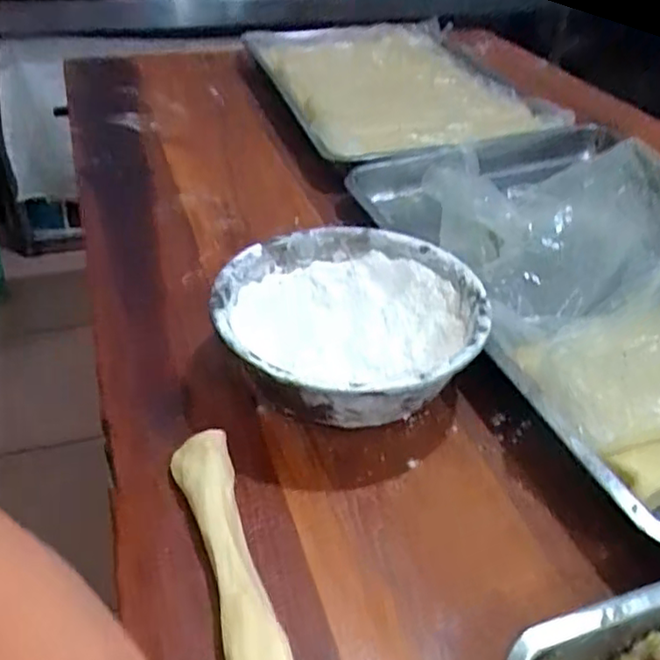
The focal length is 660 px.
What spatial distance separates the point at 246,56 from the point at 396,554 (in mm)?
1112

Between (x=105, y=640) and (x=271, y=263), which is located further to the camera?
(x=271, y=263)

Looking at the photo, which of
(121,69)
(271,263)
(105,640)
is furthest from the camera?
(121,69)

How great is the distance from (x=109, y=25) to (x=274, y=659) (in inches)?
68.42

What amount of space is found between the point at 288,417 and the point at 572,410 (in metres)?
0.22

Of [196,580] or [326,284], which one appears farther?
[326,284]

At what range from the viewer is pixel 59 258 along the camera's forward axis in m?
2.13

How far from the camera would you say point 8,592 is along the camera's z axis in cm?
25.0

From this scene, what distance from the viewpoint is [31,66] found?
1.77 m

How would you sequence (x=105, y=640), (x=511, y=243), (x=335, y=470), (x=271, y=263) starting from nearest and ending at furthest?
(x=105, y=640) → (x=335, y=470) → (x=271, y=263) → (x=511, y=243)

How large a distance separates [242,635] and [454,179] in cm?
59.1

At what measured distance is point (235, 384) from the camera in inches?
22.19

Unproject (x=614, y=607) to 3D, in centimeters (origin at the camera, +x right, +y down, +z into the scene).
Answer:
(16.0, 15.6, 37.4)

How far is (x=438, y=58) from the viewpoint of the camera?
4.012ft

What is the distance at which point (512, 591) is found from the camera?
0.43m

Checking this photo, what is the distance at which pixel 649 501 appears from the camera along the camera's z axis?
0.46 m

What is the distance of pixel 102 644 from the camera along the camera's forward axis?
0.27 metres

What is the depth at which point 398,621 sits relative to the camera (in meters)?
0.42

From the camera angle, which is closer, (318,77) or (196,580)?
(196,580)

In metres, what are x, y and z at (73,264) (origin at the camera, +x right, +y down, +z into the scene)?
(-0.816, -0.208, 2.118)

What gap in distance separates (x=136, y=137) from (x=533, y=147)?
0.63 meters

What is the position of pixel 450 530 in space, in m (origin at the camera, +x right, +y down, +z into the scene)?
(0.086, 0.142, 0.472)

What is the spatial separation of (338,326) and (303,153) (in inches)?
20.75
